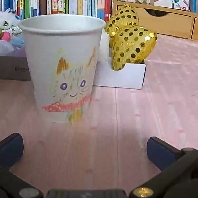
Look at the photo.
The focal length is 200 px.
Operator: Now find how far the white plush at 2,19 is from the cat drawing at 62,69.
a. 10.4 in
b. 16.4 in
c. 25.9 in
d. 6.5 in
Robot: a.
Operator: Which is further into the scene, the cat drawing at 62,69 or the white box at 123,77?
a. the cat drawing
b. the white box
Robot: b.
Operator: the white plush at 2,19 or the spot at pixel 162,16 nearer to camera
a. the white plush at 2,19
b. the spot at pixel 162,16
Robot: a.
